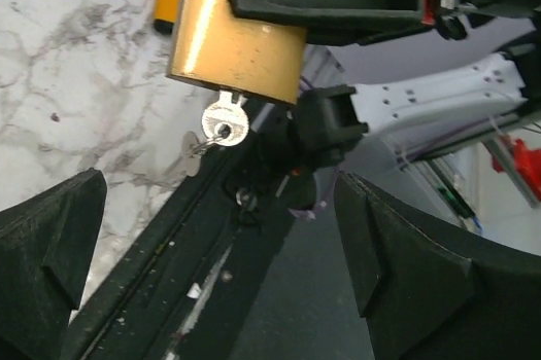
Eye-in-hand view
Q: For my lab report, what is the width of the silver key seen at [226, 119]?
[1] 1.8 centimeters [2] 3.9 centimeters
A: [1]
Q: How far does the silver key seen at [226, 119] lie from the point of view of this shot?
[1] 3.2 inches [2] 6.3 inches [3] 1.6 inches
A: [2]
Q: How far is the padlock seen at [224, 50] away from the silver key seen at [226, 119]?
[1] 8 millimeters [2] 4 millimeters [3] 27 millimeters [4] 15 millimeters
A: [3]
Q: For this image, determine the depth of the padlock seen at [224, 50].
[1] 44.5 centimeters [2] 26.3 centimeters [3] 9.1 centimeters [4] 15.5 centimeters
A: [4]
